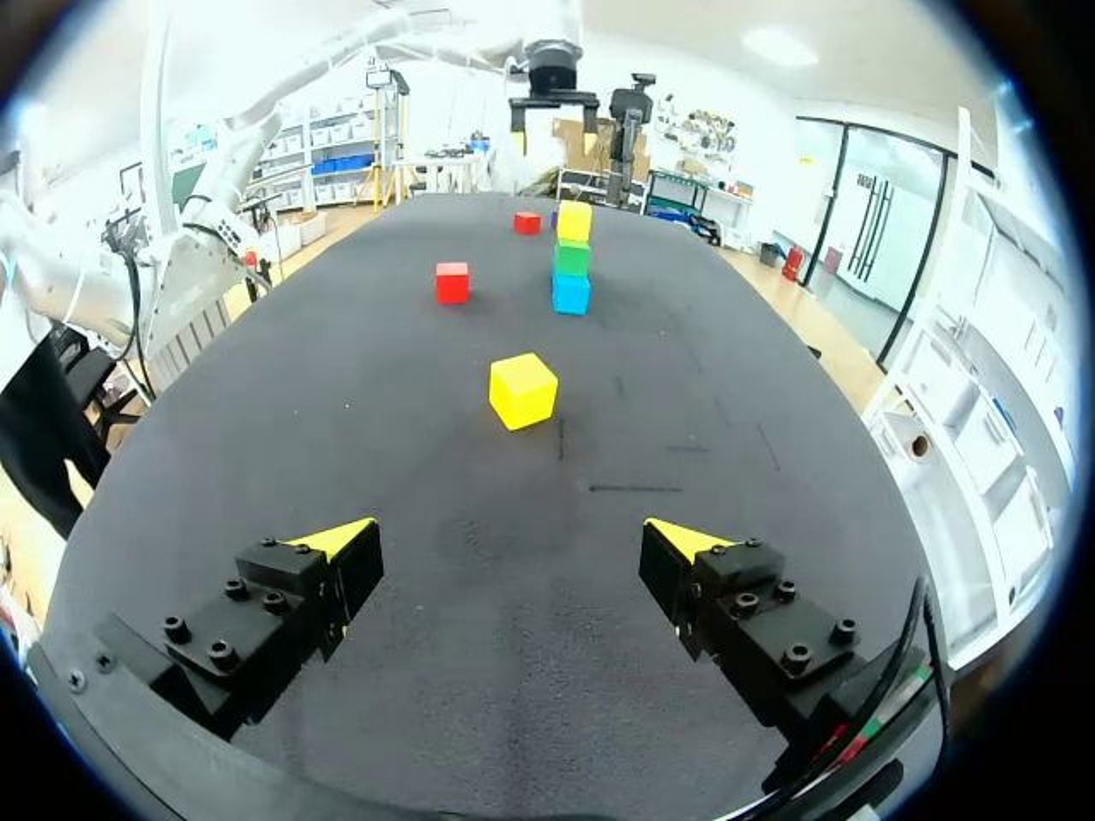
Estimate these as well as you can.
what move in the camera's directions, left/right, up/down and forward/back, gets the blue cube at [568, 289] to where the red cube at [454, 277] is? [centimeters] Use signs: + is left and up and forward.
+10.6, +1.2, -0.2
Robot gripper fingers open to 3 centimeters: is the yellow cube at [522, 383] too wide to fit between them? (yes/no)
Yes
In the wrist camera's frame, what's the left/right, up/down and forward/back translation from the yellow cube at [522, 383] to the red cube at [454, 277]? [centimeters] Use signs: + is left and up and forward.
+6.4, +10.4, +11.5
